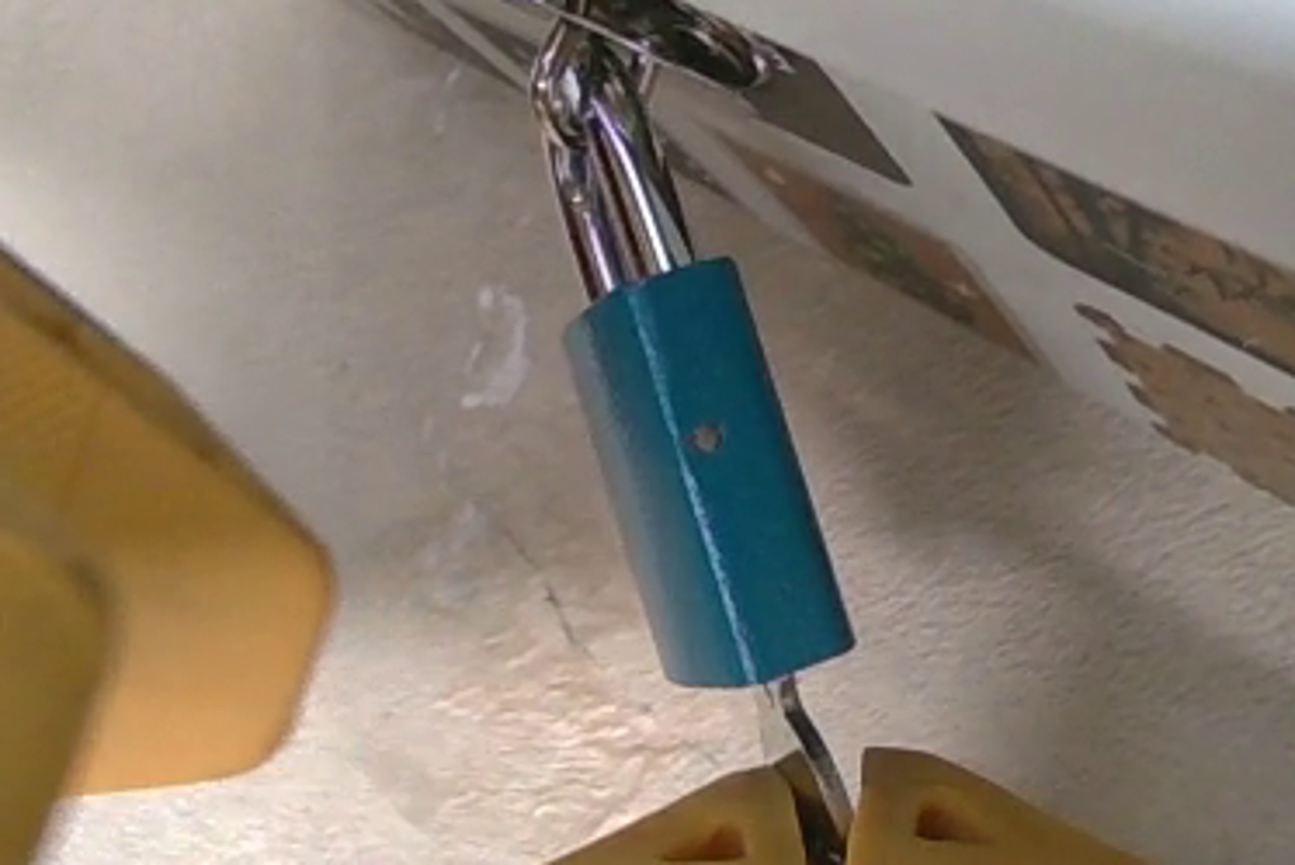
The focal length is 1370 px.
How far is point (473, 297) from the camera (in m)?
0.15
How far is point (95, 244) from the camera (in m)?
0.19
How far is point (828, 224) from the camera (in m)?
0.12
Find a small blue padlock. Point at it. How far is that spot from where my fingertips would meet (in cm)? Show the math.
Where the fingertips would meet: at (835, 836), depth ≈ 9.4 cm
Small blue padlock: at (730, 557), depth ≈ 8.8 cm
Forward = object depth - fingertip depth = 8.8 - 9.4 = -0.6 cm
Right of the fingertips ≈ -0.7 cm
Down from the fingertips ≈ -2.0 cm
Straight-line distance = √(forward² + right² + down²) = √((-0.6)² + (-0.7)² + (-2.0)²) = 2.2 cm
